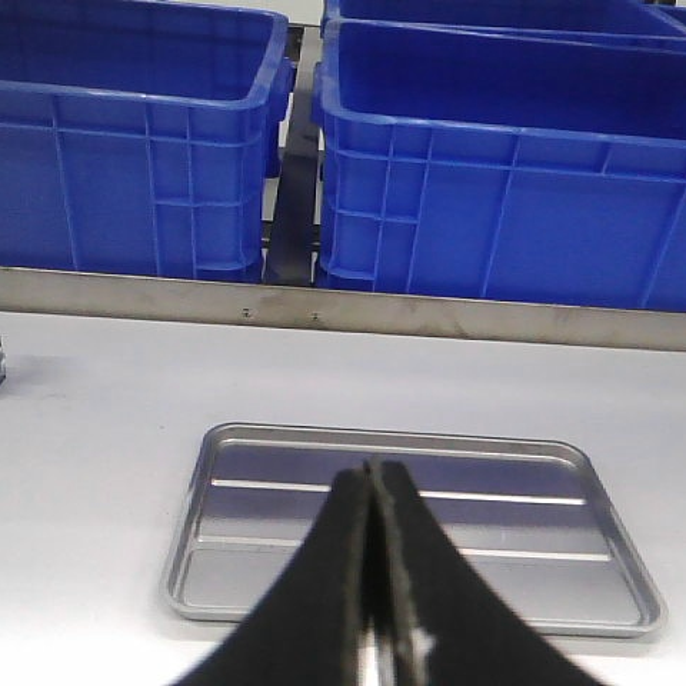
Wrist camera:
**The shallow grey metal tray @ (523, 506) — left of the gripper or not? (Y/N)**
N

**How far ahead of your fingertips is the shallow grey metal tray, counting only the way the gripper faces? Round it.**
0.25 metres more.

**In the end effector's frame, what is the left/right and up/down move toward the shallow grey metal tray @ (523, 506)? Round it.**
Move the gripper 0.09 metres right and 0.17 metres down.

